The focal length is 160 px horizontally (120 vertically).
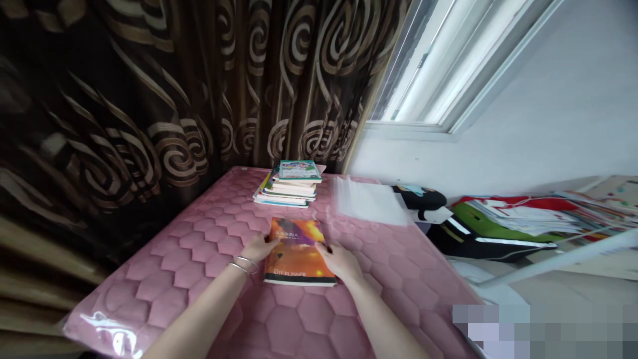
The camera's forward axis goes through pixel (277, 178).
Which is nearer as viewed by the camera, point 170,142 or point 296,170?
point 170,142

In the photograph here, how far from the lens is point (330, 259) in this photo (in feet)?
1.142

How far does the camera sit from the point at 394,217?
21.19 inches

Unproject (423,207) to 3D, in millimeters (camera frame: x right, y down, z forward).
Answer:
(869, 227, 933)

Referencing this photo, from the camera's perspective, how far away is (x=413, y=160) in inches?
38.07

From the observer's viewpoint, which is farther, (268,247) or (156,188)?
(156,188)

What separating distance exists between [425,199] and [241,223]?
3.506 ft

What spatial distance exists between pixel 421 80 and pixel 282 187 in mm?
1223

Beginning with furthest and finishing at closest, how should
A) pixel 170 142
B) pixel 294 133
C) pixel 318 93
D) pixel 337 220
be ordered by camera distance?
pixel 294 133, pixel 318 93, pixel 337 220, pixel 170 142

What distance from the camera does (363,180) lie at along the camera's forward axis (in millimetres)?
797

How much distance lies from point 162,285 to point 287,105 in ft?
2.748

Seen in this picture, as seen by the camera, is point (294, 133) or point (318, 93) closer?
point (318, 93)

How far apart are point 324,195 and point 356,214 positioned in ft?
0.546

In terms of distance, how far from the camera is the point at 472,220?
1042 millimetres

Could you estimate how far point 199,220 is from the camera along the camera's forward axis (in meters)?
0.520

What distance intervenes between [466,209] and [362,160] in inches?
36.16

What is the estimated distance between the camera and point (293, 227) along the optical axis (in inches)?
18.39

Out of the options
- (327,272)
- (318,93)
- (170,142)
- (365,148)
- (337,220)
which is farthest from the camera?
(365,148)

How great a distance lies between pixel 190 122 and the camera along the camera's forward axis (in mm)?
490

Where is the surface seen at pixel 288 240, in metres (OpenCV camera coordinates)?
(0.030, 0.222, 0.425)

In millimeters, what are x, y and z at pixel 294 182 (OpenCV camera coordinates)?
(60, 16, 537)

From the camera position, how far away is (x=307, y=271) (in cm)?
34.7

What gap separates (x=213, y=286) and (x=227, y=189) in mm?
487
